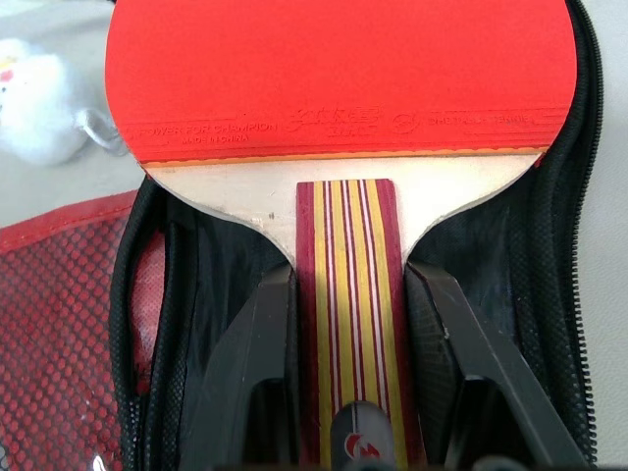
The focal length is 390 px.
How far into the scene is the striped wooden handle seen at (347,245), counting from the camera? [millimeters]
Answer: 89 millimeters
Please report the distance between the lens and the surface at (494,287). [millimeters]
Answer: 120 millimeters
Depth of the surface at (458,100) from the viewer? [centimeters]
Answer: 11 centimeters
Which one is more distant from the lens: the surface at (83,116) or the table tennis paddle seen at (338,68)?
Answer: the surface at (83,116)
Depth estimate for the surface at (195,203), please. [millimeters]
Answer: 102 millimeters
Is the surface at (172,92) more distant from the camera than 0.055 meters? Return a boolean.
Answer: true
